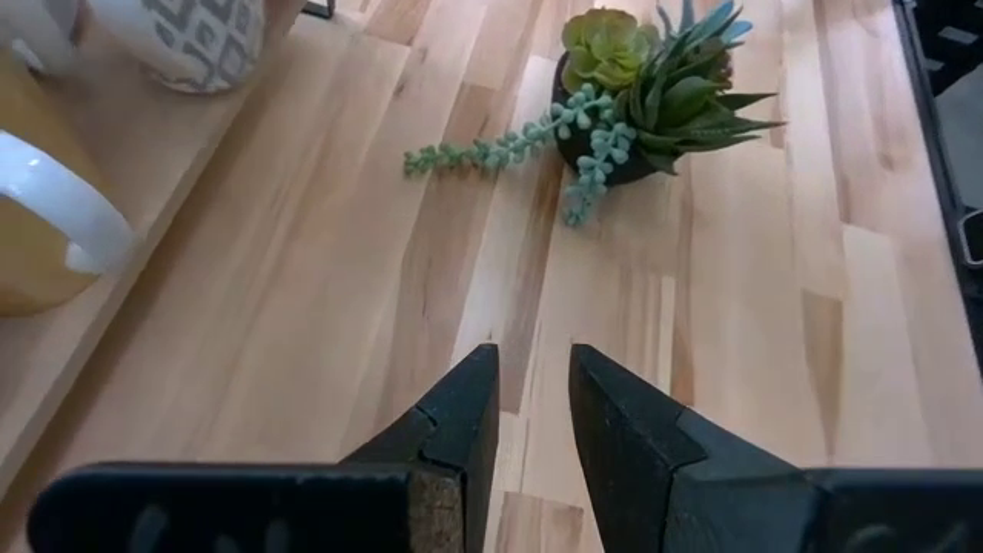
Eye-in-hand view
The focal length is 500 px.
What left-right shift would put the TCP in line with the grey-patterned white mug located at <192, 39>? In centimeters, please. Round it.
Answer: Should be 15 cm to the left.
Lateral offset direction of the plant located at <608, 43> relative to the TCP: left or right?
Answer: From what I can see, right.
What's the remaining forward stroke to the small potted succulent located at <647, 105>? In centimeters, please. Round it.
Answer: 19 cm forward.
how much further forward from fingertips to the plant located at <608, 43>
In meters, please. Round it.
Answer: That'd be 0.24 m.
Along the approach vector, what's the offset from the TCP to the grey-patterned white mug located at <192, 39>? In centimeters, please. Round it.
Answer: About 16 cm.
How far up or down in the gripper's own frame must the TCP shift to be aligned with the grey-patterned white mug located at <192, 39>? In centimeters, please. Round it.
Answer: Move the gripper 8 cm up.
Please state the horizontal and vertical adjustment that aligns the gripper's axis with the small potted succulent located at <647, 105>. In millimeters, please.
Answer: It's 73 mm to the right and 53 mm up.
